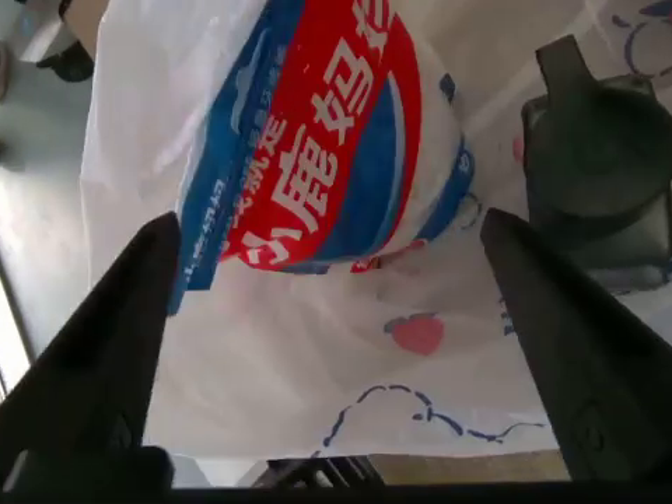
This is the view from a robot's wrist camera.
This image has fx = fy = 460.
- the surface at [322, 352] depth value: 0.237m
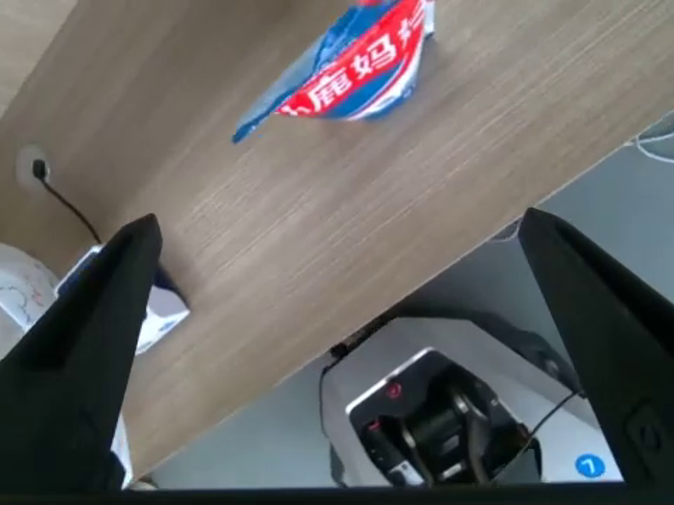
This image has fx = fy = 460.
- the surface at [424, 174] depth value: 0.399m
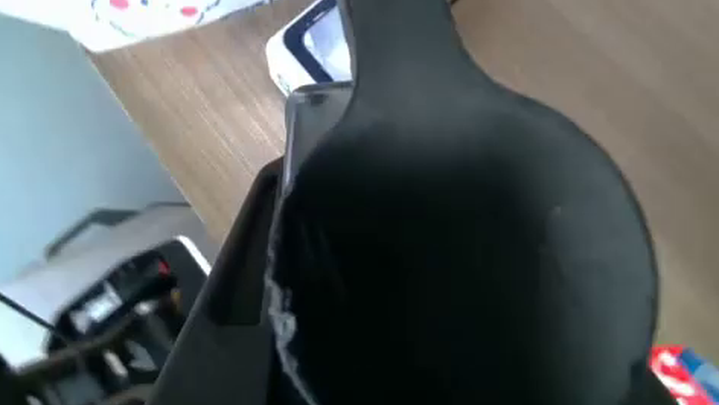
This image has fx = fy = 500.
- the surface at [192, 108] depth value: 0.415m
